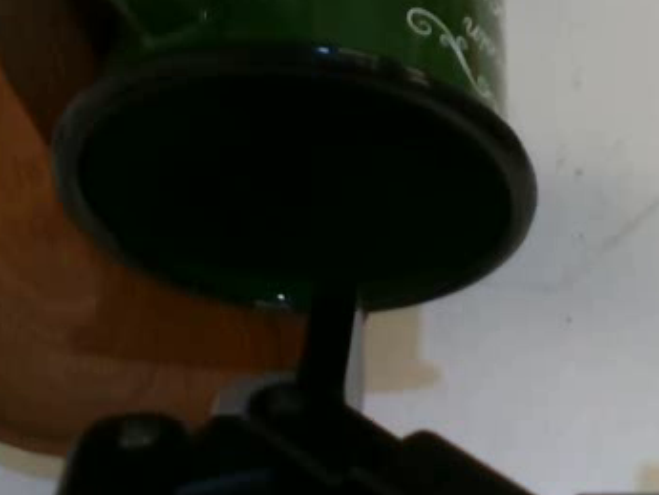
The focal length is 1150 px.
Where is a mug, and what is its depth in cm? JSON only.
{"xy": [291, 132], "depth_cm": 25.1}
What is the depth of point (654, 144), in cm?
33.0
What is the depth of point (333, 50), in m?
0.185
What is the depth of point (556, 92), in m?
0.338
